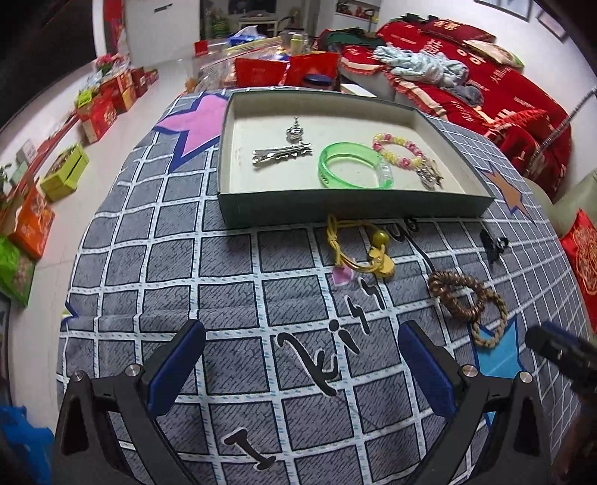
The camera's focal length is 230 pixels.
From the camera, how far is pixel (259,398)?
11.1 centimetres.

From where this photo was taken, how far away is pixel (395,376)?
12.4 centimetres.

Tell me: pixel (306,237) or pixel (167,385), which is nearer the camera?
Pixel (167,385).

